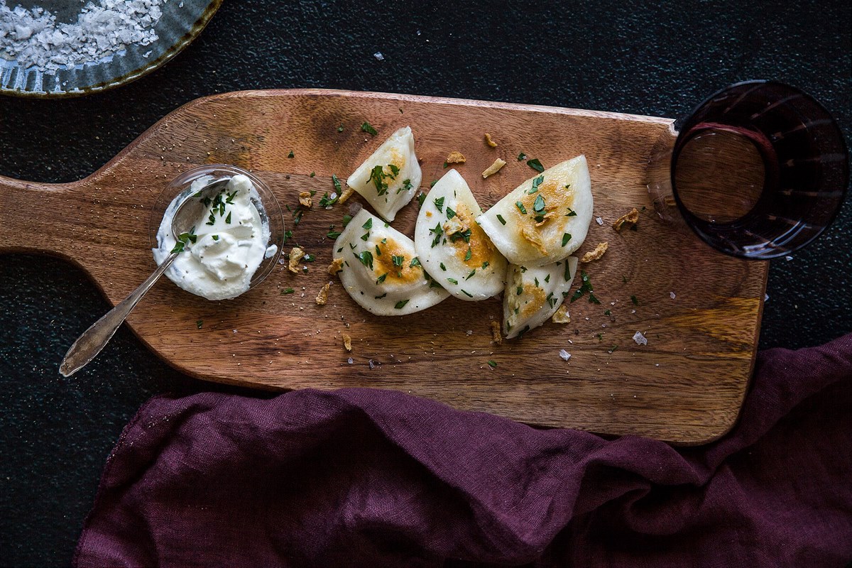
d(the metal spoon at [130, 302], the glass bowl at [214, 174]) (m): 0.074
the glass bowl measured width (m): 0.061
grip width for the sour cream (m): 0.059
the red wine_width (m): 0.084
